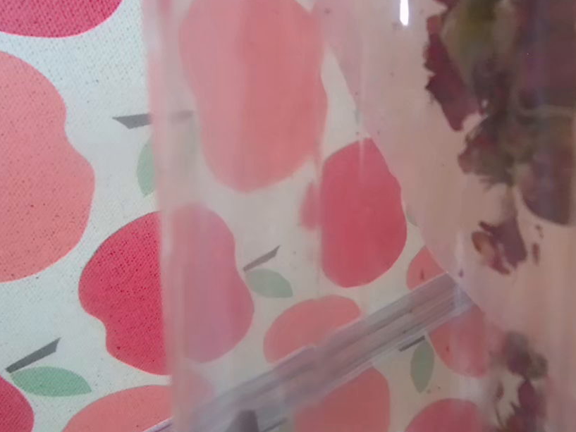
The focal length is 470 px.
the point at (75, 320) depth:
48.3 centimeters
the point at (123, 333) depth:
50.4 centimeters
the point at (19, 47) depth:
36.6 centimeters
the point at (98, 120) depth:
40.3 centimeters
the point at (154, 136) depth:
41.8 centimeters
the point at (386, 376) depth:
15.9 centimeters
